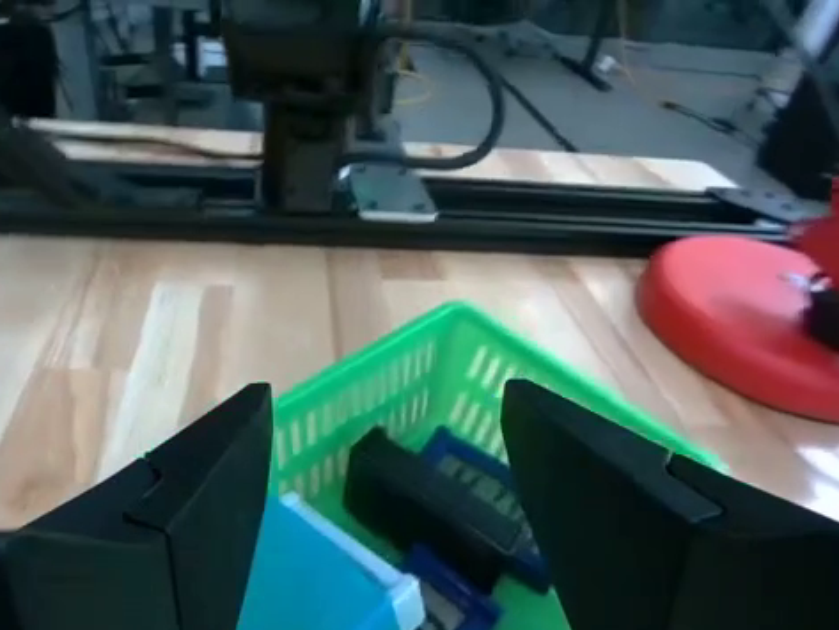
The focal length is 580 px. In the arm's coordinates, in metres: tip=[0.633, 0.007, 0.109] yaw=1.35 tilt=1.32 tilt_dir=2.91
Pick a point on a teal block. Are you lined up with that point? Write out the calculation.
Teal block: pixel (323, 568)
Going straight down, the gripper lands at: (374, 617)
Error right in the picture ≈ -0.014 m
Error up in the picture ≈ 0.013 m
Picture right, in the arm's axes = (cos(yaw), sin(yaw)) = (cos(1.35), sin(1.35)) = (0.219, 0.976)
Picture up, in the arm's axes = (-sin(yaw), cos(yaw)) = (-0.976, 0.219)
Move = error right · picture right + error up · picture up = -0.014 · (0.219, 0.976) + 0.013 · (-0.976, 0.219) = (-0.016, -0.011) m
Goal = tip + move = (0.633, 0.007) + (-0.016, -0.011) = (0.617, -0.004) m
Distance to move = √((-0.016)² + (-0.011)²) = 0.019 m
Lined up (within 0.02 m)? 0.019 < 0.02, so yes
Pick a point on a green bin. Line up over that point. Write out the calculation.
Green bin: pixel (442, 343)
Going straight down, the gripper lands at: (374, 617)
Error right in the picture ≈ 0.031 m
Error up in the picture ≈ 0.110 m
Picture right, in the arm's axes = (cos(yaw), sin(yaw)) = (cos(1.35), sin(1.35)) = (0.219, 0.976)
Picture up, in the arm's axes = (-sin(yaw), cos(yaw)) = (-0.976, 0.219)
Move = error right · picture right + error up · picture up = 0.031 · (0.219, 0.976) + 0.110 · (-0.976, 0.219) = (-0.101, 0.054) m
Goal = tip + move = (0.633, 0.007) + (-0.101, 0.054) = (0.532, 0.061) m
Distance to move = √((-0.101)² + 0.054²) = 0.115 m
Lined up already (within 0.02 m)? 0.115 ≥ 0.02, so no
